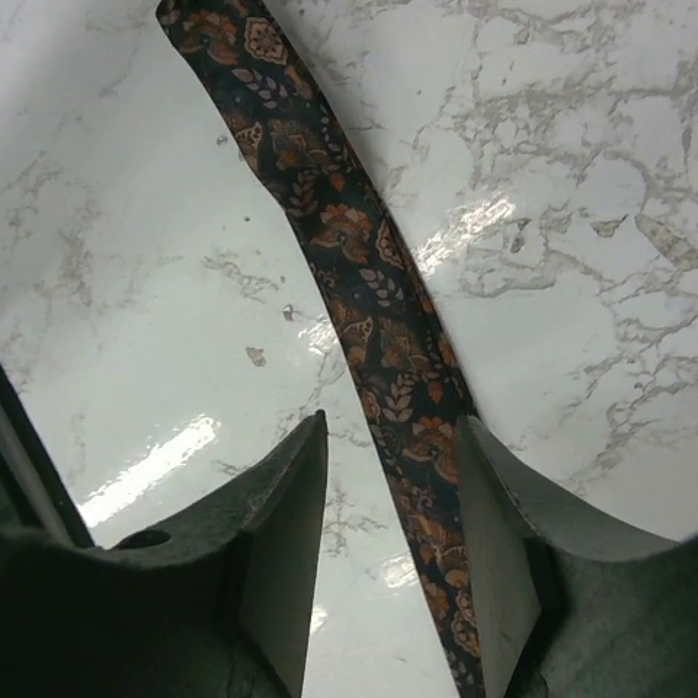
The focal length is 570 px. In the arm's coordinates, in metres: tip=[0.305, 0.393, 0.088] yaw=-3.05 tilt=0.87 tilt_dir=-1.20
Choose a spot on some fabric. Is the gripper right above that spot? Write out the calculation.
Fabric: pixel (290, 137)
Where the gripper would land: (448, 398)
Offset right in the picture ≈ -0.056 m
Offset up in the picture ≈ 0.098 m
Picture right, in the arm's axes = (cos(yaw), sin(yaw)) = (cos(-3.05), sin(-3.05)) = (-0.996, -0.091)
Picture up, in the arm's axes = (-sin(yaw), cos(yaw)) = (0.091, -0.996)
Move = offset right × picture right + offset up × picture up = -0.056 × (-0.996, -0.091) + 0.098 × (0.091, -0.996) = (0.065, -0.093) m
Target = tip + move = (0.305, 0.393) + (0.065, -0.093) = (0.370, 0.300) m
Distance to move = √(0.065² + (-0.093)²) = 0.113 m
Lined up (within 0.02 m)? 0.113 ≥ 0.02, so no
